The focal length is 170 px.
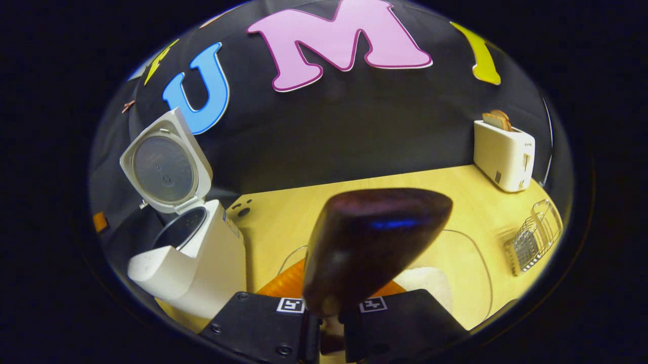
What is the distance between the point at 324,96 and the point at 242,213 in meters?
0.511

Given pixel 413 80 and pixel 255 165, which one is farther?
pixel 255 165

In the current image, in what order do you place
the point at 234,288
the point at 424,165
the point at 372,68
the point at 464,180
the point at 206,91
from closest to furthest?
the point at 234,288 < the point at 372,68 < the point at 206,91 < the point at 464,180 < the point at 424,165

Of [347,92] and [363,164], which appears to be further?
[363,164]

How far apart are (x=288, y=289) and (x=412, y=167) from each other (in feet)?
1.524

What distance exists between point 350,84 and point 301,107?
0.409 ft

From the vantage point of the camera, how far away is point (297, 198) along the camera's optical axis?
0.512 metres

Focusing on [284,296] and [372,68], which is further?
[372,68]

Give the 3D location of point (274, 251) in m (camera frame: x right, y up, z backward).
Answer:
(-0.120, -0.174, -0.344)

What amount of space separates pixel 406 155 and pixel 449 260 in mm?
320

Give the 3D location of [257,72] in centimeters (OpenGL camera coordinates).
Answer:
(-14.9, 28.7, -25.1)

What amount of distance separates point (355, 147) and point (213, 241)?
38.9 cm

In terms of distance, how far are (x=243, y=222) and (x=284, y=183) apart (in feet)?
0.691

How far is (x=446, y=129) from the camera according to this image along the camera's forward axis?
1.036ft

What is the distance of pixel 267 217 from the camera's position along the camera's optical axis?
0.478m

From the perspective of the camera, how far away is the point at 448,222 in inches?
9.88

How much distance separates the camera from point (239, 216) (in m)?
0.531

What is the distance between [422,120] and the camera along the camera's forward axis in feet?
1.029

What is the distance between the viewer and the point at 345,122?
349 mm

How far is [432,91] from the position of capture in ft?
0.817

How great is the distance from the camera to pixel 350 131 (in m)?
0.367

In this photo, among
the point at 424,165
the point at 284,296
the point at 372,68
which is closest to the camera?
the point at 284,296

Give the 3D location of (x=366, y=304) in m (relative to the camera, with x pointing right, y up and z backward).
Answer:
(0.022, -0.070, -0.062)
